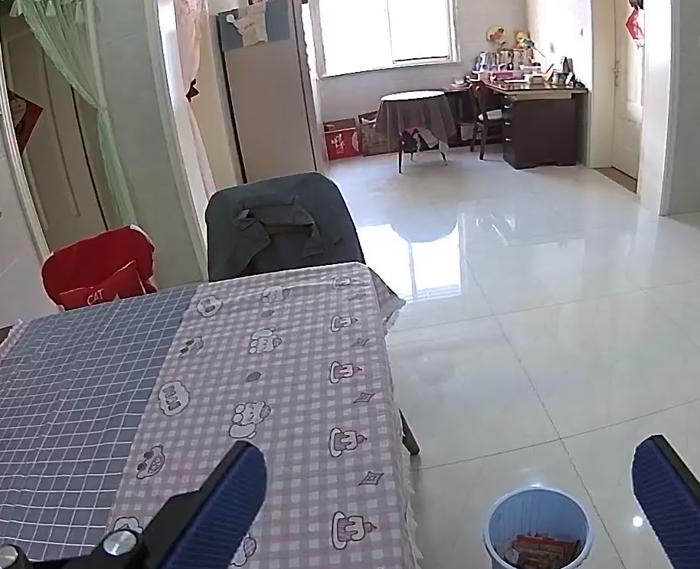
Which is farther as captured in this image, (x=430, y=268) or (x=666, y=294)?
(x=430, y=268)

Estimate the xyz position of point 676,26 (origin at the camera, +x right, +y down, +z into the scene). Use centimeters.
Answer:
(201.2, -177.3, 220.3)

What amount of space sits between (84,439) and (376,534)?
55.9cm

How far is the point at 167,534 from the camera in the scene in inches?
3.44

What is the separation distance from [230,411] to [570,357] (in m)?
1.485

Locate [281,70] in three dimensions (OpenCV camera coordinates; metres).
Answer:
(-0.677, -1.888, 3.881)

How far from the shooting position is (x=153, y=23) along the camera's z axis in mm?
2228

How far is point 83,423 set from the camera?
0.758 m

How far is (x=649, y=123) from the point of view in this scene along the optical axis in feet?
9.064

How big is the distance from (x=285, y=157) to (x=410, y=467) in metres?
3.465

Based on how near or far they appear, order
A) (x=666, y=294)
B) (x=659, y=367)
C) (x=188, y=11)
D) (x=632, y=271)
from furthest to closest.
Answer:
(x=188, y=11), (x=632, y=271), (x=666, y=294), (x=659, y=367)

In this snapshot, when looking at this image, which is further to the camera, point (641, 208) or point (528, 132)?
point (528, 132)

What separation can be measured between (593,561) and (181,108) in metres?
3.000

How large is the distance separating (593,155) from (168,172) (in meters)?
3.628

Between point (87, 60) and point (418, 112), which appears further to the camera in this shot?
point (418, 112)

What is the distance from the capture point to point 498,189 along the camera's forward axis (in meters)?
3.667

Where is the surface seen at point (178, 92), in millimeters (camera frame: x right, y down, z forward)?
(-1100, -1164, 2605)

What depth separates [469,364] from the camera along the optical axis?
182.5 cm

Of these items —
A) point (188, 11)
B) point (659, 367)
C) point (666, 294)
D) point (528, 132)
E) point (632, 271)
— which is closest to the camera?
point (659, 367)

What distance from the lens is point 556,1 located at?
12.752ft

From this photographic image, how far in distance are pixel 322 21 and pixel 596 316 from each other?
14.790 ft

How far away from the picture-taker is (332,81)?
5.083 meters

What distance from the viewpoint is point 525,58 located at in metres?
4.740
